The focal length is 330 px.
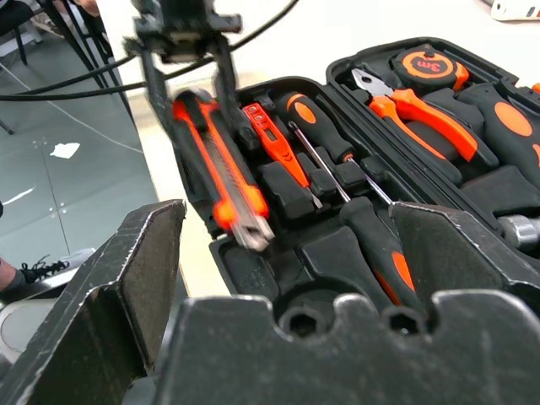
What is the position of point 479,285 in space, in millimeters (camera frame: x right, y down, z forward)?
(41, 16, 63)

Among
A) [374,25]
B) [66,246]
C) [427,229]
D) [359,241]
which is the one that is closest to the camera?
[427,229]

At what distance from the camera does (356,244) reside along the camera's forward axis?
20.3 centimetres

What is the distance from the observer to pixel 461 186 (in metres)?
0.23

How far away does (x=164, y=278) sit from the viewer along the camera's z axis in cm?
7.8

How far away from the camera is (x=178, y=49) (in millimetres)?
242

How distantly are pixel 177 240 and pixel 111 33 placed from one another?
478 millimetres

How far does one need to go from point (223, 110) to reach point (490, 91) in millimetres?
222

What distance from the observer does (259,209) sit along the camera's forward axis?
7.11 inches

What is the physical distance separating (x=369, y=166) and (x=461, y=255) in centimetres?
18.0

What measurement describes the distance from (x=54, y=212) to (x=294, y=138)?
1.25 m

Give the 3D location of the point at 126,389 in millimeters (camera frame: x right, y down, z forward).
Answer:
(-27, 36, 63)

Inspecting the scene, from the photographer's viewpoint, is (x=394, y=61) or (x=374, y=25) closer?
(x=394, y=61)

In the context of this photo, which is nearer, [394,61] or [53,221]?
[394,61]

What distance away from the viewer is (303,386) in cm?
4.0

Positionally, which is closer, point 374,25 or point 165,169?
point 165,169

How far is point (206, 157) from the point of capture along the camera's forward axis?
20.4 cm

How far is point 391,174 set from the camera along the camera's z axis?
236 mm

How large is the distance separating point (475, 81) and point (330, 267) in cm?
23.9

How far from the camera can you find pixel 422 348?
0.145 ft

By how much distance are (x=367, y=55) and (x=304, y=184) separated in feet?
0.57

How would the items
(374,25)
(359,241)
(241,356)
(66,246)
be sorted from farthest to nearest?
(66,246)
(374,25)
(359,241)
(241,356)

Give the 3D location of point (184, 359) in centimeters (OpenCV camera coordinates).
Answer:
(-1.1, 2.1, 4.3)
